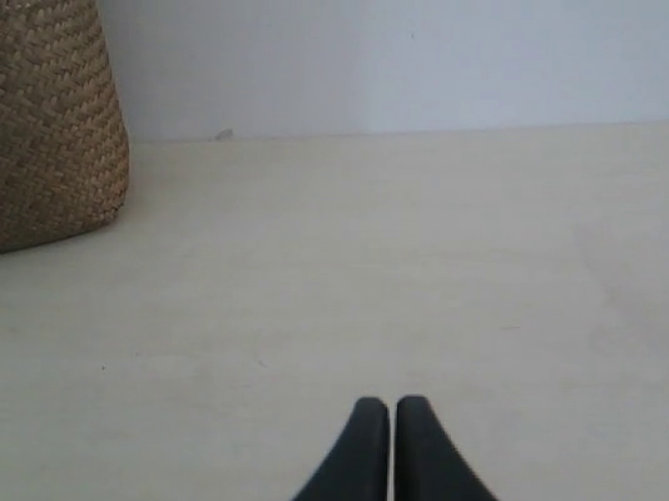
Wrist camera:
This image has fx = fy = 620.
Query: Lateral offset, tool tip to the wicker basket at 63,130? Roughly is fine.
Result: Left: 25 cm
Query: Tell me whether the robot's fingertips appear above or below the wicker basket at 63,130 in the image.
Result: Below
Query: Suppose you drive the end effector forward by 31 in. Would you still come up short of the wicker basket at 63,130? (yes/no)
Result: No
